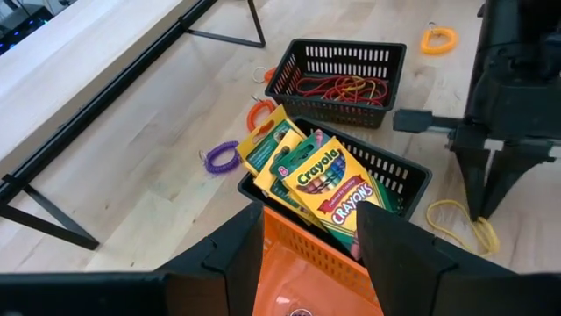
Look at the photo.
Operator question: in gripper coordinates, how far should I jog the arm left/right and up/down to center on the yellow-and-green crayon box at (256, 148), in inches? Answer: left by 1.5 in; down by 1.3 in
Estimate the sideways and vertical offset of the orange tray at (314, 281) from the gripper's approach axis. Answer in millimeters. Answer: right by 20 mm; down by 146 mm
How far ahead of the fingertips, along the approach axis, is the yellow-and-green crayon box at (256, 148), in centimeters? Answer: 18.0 cm
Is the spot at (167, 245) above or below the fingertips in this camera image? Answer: below
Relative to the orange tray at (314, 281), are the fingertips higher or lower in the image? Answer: higher
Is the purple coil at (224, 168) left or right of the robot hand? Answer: left
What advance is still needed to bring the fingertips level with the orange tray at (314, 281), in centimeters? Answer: 12.0 cm
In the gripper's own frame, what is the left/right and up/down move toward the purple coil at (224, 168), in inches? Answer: left by 3.4 in; down by 3.1 in
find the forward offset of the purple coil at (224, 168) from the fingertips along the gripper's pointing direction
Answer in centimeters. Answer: 24.5 cm
